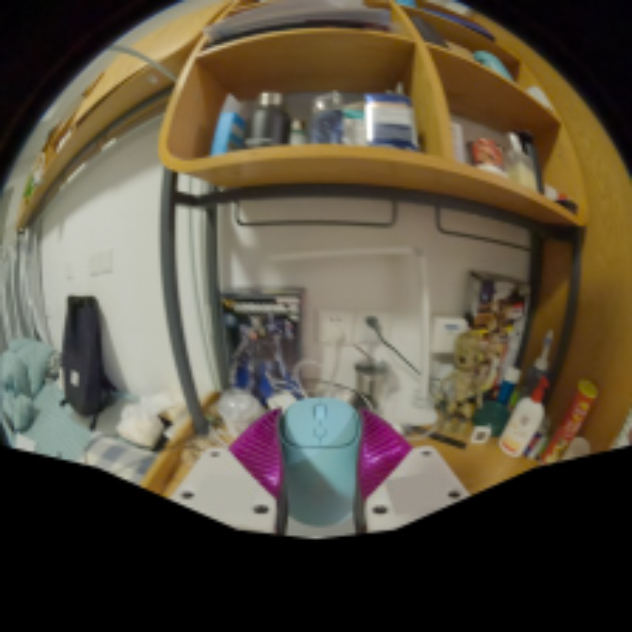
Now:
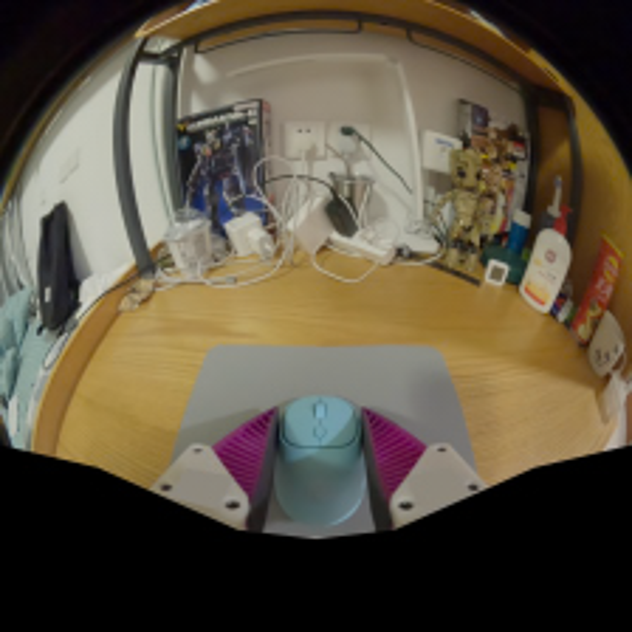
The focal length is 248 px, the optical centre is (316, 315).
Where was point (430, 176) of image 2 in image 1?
[436, 356]
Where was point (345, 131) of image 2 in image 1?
[370, 321]
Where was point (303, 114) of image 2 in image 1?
[335, 303]
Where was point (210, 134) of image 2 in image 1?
[255, 319]
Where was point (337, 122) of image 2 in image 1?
[363, 313]
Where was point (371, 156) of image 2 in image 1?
[388, 342]
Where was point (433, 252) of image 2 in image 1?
[432, 424]
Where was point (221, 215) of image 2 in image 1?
[263, 389]
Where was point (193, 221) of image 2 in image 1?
[244, 402]
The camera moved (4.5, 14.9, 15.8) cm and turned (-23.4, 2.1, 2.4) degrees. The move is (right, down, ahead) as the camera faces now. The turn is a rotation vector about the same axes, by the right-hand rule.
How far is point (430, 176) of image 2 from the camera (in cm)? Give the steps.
In image 1: (436, 356)
Lens distortion: too large to triangulate
Depth by eye ≈ 44.3 cm
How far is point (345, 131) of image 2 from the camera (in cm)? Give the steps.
In image 1: (370, 321)
Lens distortion: too large to triangulate
Depth by eye ≈ 39.8 cm
